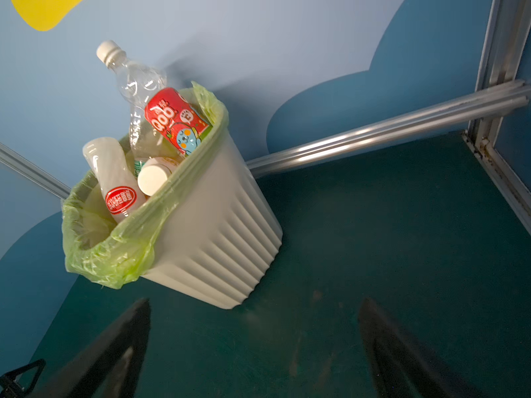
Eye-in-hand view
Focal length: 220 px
Shift needed to aim at the red-label bottle, excluding any forward motion?
=> 0.103 m to the left, 0.023 m up
The green bag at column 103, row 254: left or right of the hand?
=> left
Along the approach vector, what's the offset from the TCP to the red-label bottle?
=> roughly 0.258 m
